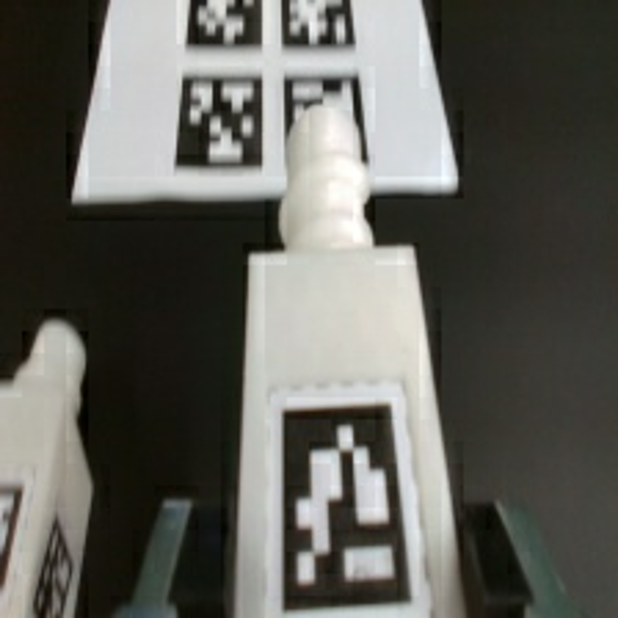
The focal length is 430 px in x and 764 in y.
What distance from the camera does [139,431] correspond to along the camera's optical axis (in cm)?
18.9

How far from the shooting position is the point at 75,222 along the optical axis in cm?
22.8

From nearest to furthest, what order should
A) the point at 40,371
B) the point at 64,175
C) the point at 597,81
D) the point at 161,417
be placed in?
1. the point at 40,371
2. the point at 161,417
3. the point at 64,175
4. the point at 597,81

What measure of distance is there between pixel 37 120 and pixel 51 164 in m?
0.025

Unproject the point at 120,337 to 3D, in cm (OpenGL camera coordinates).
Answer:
(-9.0, -0.9, -20.5)

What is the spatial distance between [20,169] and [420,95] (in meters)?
0.233

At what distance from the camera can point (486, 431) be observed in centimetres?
19.7

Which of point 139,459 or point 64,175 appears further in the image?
point 64,175

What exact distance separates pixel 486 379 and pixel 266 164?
0.437 ft

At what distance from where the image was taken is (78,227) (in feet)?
0.743

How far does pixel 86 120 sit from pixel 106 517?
0.465 ft

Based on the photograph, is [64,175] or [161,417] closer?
[161,417]

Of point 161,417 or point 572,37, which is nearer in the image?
point 161,417

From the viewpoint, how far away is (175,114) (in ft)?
0.848

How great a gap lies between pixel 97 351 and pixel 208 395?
0.174 ft

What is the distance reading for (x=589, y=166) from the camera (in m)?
0.261

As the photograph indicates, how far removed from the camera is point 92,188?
0.235 metres

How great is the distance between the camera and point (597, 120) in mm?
276

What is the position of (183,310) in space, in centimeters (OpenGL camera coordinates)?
(-6.3, -0.2, -21.2)

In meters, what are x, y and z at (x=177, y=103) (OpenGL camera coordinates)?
(-0.081, 0.068, -0.262)

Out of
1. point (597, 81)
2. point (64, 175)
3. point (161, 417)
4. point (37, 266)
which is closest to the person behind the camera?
point (161, 417)

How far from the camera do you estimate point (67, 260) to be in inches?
8.61

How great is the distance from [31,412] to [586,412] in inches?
9.08
